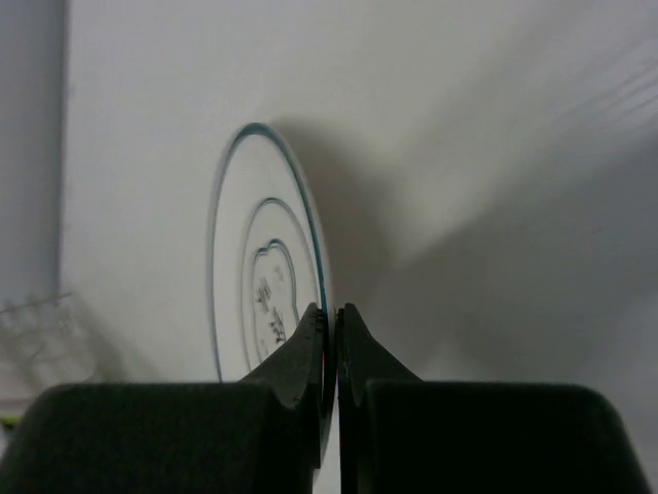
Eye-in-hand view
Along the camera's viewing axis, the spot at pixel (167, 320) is 15.8 inches out.
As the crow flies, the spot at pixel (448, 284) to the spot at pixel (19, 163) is 22.8 inches.
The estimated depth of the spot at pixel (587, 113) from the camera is 4.5 inches.
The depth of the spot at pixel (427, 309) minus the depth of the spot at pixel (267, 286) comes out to -1.9 inches.
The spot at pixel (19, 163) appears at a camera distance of 20.1 inches.
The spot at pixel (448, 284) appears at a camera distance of 6.5 inches.
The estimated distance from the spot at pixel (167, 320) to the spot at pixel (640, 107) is 15.7 inches.
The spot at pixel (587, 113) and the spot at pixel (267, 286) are 6.6 inches apart.
